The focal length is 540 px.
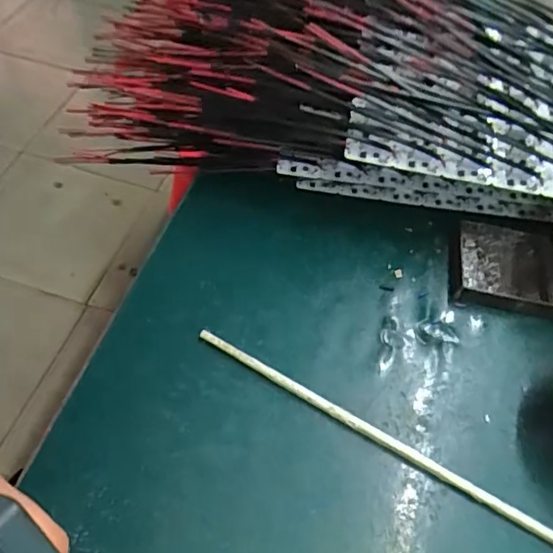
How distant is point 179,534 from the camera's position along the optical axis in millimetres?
275

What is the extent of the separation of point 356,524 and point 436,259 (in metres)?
0.213

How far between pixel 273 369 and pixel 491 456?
0.468 ft

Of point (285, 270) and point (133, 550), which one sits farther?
point (285, 270)

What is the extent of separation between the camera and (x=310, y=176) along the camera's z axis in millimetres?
445

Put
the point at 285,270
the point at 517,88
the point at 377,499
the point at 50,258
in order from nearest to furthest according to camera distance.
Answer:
the point at 377,499, the point at 285,270, the point at 517,88, the point at 50,258

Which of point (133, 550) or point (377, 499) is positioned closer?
point (133, 550)

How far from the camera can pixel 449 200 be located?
0.459 metres

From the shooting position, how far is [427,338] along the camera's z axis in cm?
37.5

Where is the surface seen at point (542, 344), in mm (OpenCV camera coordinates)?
(184, 48, 383)

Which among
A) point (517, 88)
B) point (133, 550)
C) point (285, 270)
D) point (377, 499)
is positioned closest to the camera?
point (133, 550)

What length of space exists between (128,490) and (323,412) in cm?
12.5

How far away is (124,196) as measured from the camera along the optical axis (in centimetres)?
128.0

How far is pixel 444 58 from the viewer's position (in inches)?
17.49

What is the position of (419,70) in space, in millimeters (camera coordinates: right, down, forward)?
(109, -157, 441)

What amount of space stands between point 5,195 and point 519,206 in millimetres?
1199

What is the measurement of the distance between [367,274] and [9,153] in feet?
3.927

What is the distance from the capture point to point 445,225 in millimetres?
447

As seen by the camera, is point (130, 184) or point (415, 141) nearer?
point (415, 141)

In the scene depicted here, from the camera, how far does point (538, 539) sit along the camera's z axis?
299 millimetres

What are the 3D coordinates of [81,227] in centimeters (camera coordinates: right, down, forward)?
(-45.1, -11.0, 124.9)

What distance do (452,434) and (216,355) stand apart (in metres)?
0.157

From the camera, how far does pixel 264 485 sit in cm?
30.0
